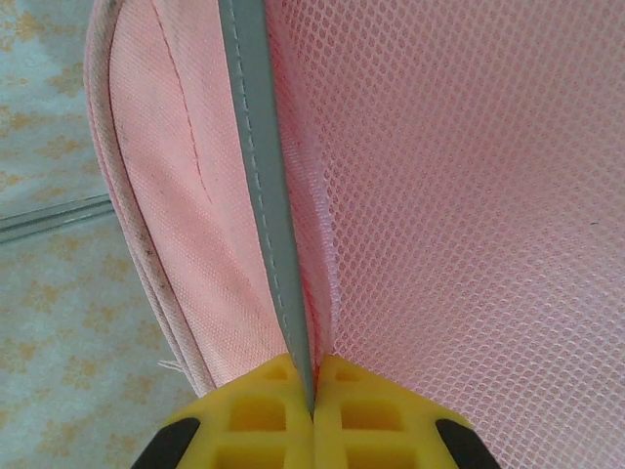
nearer the camera, the point at [8, 351] or the point at [22, 41]: point at [22, 41]
nearer the camera, the point at [398, 30] or the point at [16, 321]: point at [398, 30]
nearer the camera, the point at [340, 362] or the point at [104, 290]: point at [340, 362]
true distance the point at [399, 250] to the point at [398, 30] (centimeters): 6.0
camera range to the point at [399, 250] (centimeters): 11.3
